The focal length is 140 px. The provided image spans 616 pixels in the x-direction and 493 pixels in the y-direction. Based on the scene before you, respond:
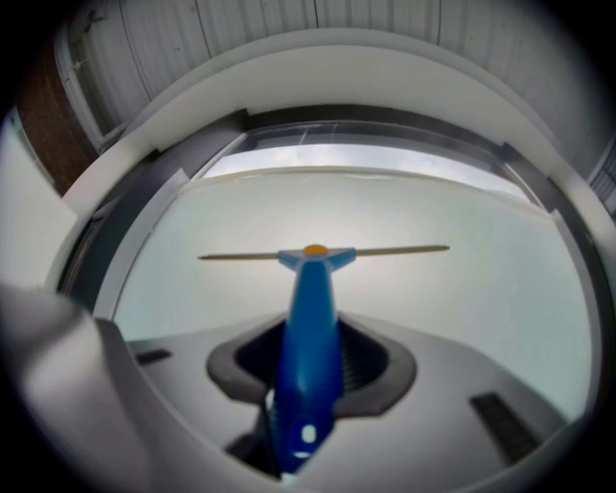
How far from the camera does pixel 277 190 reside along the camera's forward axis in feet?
0.917

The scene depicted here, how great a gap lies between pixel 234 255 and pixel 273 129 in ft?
2.383

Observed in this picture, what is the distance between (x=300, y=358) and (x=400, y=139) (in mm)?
889

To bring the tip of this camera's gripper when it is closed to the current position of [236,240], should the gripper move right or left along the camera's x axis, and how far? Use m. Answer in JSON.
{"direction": "left", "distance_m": 0.115}

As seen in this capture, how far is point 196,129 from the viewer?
0.360m

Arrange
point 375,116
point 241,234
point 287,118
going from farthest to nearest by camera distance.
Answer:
point 287,118, point 375,116, point 241,234

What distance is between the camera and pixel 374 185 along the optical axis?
0.260 metres

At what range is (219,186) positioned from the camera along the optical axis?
0.326 meters

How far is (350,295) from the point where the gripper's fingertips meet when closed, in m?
0.074

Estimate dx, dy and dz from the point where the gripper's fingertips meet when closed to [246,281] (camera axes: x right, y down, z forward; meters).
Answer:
(-0.078, -0.002, 0.072)

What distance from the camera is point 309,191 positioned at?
0.266m

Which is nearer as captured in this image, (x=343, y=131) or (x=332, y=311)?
(x=332, y=311)

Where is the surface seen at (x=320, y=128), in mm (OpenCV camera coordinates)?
(42, -539, 576)

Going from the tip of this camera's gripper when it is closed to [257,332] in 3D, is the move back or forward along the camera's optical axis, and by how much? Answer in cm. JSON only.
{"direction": "back", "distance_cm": 3.8}

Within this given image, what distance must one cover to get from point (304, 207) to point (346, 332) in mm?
203

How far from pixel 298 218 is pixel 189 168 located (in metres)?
0.461

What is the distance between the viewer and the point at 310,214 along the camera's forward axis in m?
0.233

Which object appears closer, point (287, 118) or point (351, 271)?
point (351, 271)

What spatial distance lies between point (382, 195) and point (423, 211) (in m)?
0.080

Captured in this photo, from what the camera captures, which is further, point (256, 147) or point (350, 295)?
point (256, 147)

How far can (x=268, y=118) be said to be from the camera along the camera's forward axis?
2.013ft

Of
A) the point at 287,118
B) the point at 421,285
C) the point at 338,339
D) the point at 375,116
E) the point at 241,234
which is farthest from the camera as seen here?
the point at 287,118

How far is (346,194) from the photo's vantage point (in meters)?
0.251

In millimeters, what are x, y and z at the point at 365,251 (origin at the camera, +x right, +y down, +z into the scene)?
(72, 12, 186)

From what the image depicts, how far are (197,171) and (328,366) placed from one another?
2.044 feet

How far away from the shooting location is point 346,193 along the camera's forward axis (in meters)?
0.254

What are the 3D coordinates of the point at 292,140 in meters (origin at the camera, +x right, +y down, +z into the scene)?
(-0.090, -0.489, 0.599)
